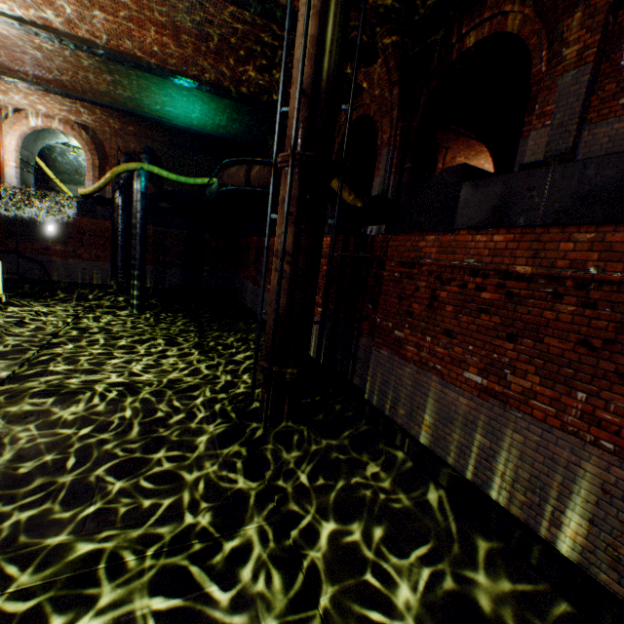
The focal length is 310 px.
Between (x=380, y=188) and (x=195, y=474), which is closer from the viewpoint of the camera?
(x=195, y=474)

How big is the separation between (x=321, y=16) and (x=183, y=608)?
890 cm

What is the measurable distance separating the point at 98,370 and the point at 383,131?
11.3 metres

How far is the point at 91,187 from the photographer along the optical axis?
17000mm

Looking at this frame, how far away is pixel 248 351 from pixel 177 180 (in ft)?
39.4

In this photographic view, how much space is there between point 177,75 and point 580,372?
1399cm

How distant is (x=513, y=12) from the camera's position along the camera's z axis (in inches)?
252

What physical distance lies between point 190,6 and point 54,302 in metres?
14.1

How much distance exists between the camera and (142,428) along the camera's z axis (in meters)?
6.63

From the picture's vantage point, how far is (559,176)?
3557 millimetres

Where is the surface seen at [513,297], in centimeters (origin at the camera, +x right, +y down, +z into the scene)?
(260, -18, 404)

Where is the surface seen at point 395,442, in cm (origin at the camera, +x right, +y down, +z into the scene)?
(151, 235, 564)

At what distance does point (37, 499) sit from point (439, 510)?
5.82 metres

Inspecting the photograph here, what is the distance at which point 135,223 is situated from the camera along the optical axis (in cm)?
1540

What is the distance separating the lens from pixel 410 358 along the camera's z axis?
564 cm

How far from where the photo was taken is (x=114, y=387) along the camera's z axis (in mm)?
7879

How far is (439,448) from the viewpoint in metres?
5.00

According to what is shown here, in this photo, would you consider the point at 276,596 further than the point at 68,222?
No

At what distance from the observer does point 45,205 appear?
1661 centimetres

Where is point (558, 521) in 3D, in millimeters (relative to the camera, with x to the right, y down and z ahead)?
(2760, 2345, 3498)

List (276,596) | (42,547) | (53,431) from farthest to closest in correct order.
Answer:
1. (53,431)
2. (42,547)
3. (276,596)

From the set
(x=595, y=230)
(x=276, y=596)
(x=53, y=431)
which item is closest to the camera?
(x=595, y=230)
